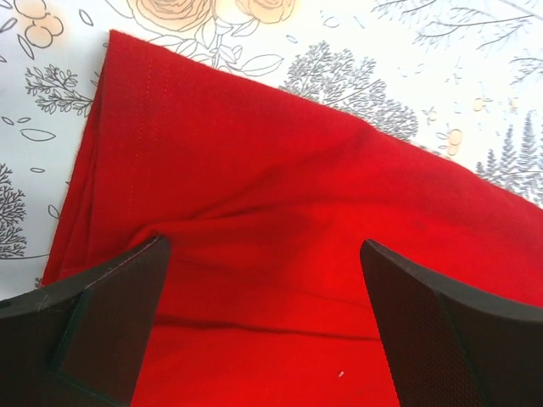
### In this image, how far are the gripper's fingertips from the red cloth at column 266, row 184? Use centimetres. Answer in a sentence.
The red cloth at column 266, row 184 sits 3.3 centimeters from the gripper's fingertips.

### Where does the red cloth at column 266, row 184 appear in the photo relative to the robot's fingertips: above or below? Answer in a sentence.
The red cloth at column 266, row 184 appears above the robot's fingertips in the photo.

